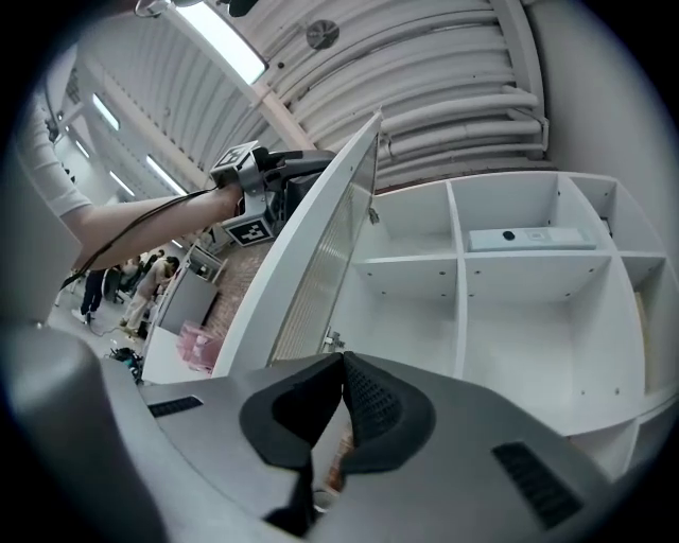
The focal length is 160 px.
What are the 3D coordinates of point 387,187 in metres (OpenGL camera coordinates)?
(0.376, 0.691, -1.204)

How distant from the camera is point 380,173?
1130 mm

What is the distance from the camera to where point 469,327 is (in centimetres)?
42.4

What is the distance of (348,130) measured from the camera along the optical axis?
1.183m

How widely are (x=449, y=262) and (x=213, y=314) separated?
2.702m

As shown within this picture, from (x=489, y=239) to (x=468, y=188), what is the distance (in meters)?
0.264

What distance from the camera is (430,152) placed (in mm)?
856

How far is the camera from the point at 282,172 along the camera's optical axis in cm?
18.9

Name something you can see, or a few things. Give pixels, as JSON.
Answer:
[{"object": "door", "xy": [318, 255]}]

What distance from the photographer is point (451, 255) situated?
12.82 inches

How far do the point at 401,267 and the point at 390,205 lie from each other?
32.8cm

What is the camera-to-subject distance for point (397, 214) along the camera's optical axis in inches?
24.61

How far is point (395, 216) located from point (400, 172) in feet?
2.321

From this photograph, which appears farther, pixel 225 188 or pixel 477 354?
pixel 477 354

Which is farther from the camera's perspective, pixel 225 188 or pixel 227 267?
pixel 227 267

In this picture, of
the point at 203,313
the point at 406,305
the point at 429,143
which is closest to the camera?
the point at 406,305

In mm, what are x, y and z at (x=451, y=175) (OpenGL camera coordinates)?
(777, 681, -909)

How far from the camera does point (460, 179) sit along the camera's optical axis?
0.420 m
